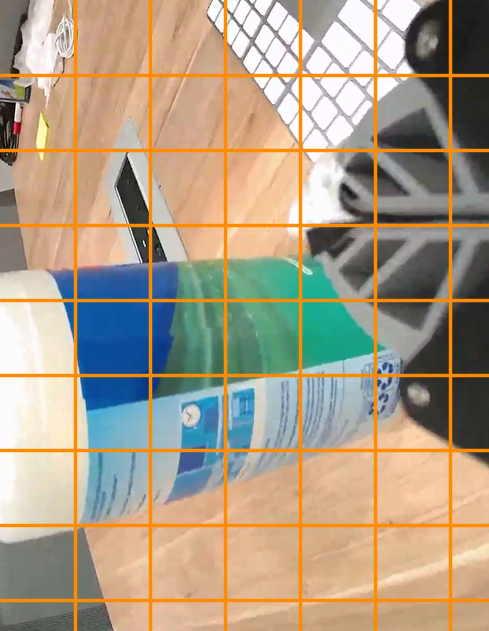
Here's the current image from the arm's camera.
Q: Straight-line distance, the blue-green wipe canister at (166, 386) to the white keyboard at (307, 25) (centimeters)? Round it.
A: Approx. 25cm.
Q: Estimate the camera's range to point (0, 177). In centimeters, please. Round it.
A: Approx. 148cm.
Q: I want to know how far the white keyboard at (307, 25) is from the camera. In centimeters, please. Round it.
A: Approx. 30cm.
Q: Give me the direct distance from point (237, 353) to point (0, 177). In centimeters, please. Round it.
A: Approx. 156cm.
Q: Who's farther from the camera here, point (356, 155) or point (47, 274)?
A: Point (47, 274).
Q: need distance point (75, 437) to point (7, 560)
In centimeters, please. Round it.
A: Approx. 101cm.
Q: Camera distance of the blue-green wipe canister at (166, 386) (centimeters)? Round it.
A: Approx. 18cm.
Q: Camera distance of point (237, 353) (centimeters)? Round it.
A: Approx. 20cm.
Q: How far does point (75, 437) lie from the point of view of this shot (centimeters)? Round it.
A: Approx. 16cm.
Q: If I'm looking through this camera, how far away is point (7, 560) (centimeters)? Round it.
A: Approx. 97cm.
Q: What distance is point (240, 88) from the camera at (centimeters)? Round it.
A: Approx. 37cm.
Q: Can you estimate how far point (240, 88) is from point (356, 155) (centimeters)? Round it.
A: Approx. 31cm.
